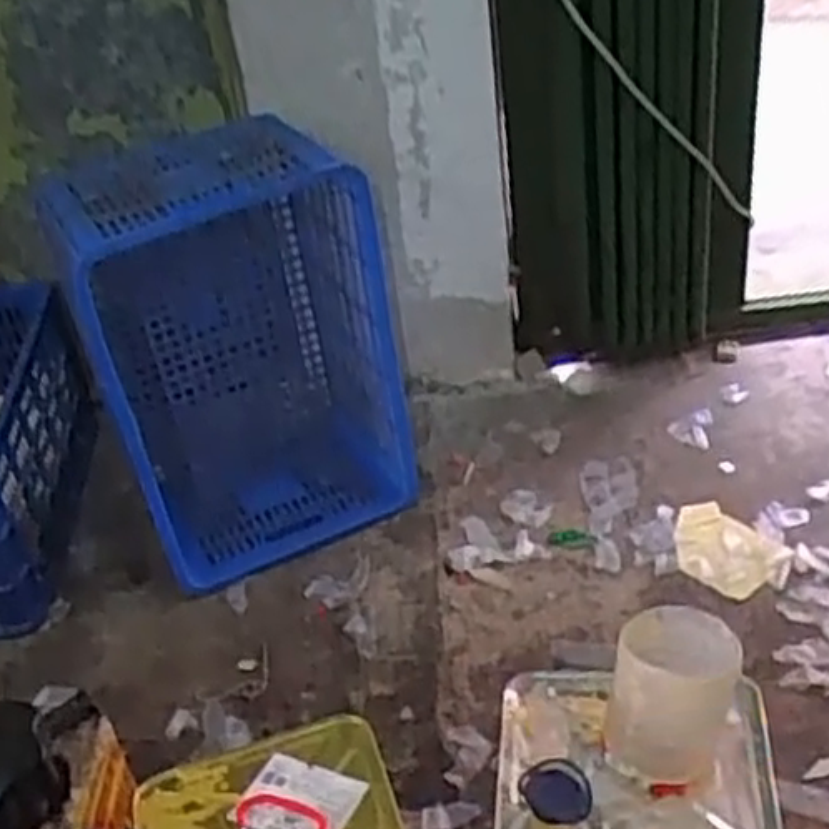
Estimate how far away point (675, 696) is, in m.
0.969
